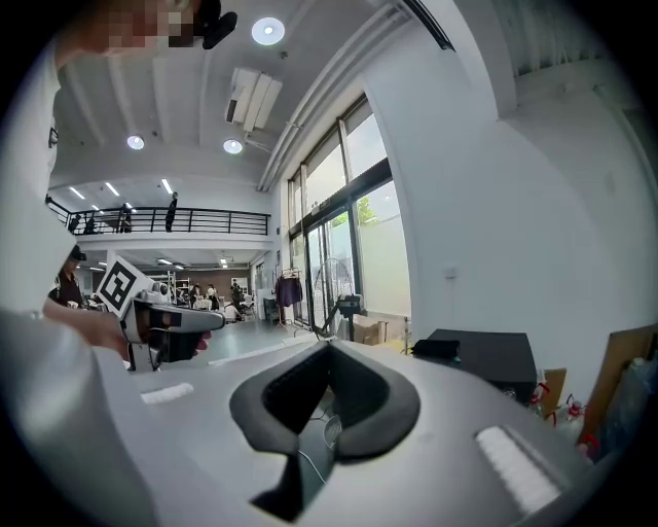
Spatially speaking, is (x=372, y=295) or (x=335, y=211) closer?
(x=372, y=295)

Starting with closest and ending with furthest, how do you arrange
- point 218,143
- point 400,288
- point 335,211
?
point 400,288, point 335,211, point 218,143

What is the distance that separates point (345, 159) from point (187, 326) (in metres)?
3.009

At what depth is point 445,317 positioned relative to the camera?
42.33 inches

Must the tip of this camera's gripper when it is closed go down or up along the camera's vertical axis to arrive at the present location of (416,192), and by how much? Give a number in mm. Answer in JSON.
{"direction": "up", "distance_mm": 719}

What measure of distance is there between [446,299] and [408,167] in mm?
1272

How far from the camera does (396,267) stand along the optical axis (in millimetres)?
1806

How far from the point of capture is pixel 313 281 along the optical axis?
11.285 ft

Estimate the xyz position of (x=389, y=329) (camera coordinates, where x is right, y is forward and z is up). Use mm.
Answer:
(764, 1717, -781)

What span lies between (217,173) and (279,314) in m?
4.896

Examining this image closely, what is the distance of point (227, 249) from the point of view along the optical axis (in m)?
4.458

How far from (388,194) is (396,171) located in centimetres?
48.6

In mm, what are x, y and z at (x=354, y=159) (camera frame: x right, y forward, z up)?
(493, 2351, 1800)

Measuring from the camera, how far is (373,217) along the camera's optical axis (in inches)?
82.47

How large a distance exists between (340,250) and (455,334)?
2.083m

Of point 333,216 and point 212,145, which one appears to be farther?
point 212,145

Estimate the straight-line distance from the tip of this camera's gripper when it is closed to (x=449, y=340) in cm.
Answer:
103.4

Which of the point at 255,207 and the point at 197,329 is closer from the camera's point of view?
the point at 197,329

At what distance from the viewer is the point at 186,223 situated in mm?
3717

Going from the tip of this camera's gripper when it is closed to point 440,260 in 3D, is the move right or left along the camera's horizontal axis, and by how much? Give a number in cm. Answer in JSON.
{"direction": "right", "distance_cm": 96.3}

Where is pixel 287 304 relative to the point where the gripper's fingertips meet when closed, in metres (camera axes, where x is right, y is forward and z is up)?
(-0.865, 3.384, -0.859)

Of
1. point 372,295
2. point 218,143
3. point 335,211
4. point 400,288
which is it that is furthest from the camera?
point 218,143

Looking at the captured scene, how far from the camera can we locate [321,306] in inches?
127.34

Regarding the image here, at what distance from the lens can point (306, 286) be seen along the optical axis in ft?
11.796

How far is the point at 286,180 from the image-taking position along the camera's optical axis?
450.0cm

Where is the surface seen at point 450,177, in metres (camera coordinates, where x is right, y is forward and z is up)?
(1.039, 0.991, 0.721)

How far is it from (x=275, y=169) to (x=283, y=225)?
1766 millimetres
